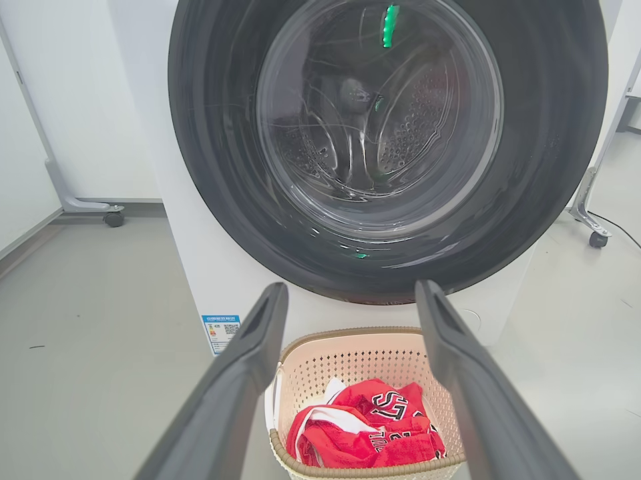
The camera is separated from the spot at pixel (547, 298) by 80cm.
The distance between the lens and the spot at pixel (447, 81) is 40cm.
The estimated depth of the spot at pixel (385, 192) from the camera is 49cm.
